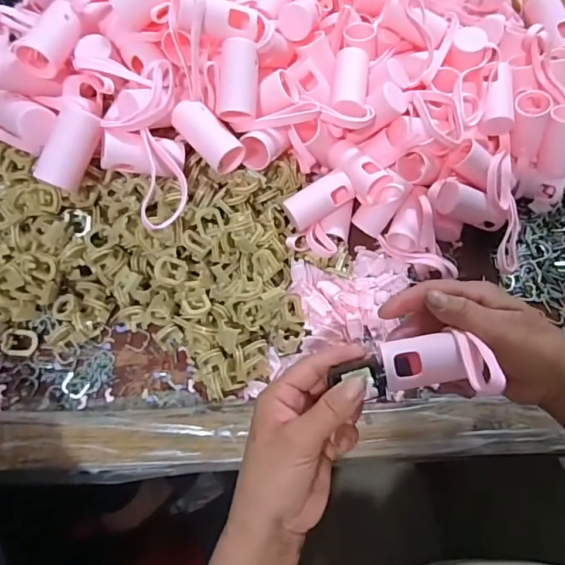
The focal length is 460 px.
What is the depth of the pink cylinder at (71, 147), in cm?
35.2
